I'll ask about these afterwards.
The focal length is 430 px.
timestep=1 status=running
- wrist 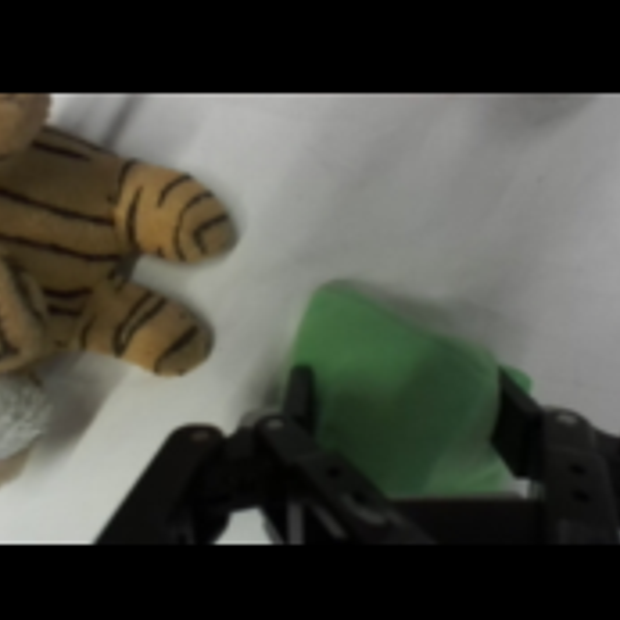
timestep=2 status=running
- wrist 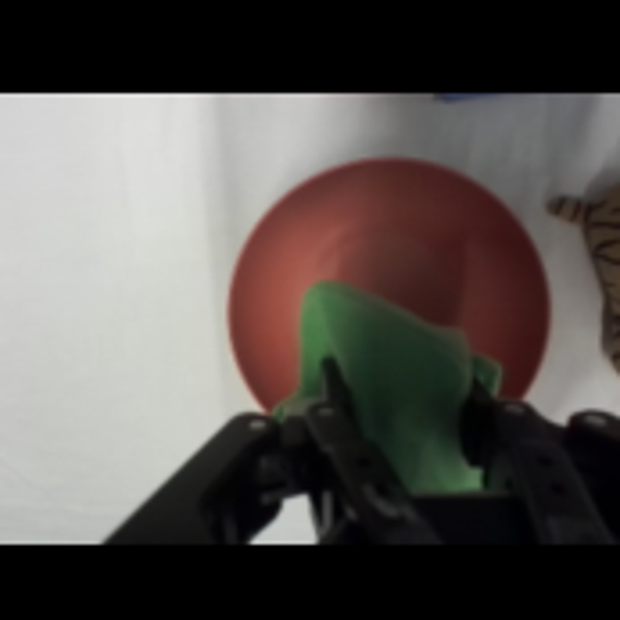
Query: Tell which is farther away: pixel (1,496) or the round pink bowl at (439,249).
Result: I think pixel (1,496).
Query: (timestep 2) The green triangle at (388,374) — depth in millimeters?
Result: Roughly 138 millimeters from the viewpoint.
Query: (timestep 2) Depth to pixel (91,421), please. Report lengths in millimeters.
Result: Pixel (91,421) sits about 360 millimeters away.
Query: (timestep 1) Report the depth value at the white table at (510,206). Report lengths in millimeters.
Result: 167 millimeters.
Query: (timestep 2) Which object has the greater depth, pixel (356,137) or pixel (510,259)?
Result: Looks like pixel (356,137).
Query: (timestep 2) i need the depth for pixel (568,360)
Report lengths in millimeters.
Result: About 279 millimeters.
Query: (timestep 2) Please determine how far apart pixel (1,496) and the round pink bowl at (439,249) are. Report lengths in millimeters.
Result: Looks like 434 millimeters.
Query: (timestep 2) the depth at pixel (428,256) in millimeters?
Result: It's about 280 millimeters away.
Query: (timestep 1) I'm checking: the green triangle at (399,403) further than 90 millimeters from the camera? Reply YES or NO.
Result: YES
